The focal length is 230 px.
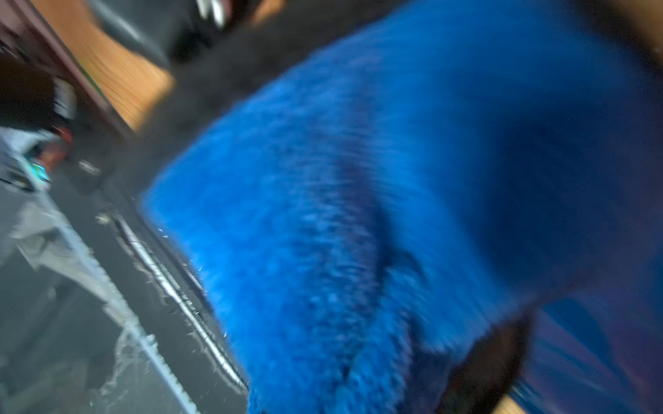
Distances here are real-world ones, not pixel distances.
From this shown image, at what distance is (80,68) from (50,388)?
1.074 feet

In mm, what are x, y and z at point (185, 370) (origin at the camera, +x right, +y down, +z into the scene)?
(-136, 149, 223)

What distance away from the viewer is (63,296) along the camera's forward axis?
248 millimetres

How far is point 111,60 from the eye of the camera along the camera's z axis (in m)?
0.243

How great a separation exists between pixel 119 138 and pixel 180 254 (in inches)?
5.13

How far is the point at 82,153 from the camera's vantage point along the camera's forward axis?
24.5 centimetres

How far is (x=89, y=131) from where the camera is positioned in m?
0.244

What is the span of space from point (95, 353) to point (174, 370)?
0.095m

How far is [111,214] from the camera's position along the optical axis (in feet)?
0.783

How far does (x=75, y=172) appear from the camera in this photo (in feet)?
0.809

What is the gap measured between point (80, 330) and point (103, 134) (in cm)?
19.4

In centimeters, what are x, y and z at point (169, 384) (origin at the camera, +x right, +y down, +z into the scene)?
(-15.4, 16.3, 22.6)

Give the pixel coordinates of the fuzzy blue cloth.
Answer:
(358, 214)

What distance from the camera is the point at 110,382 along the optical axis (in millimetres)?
239

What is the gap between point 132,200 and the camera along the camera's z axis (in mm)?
235
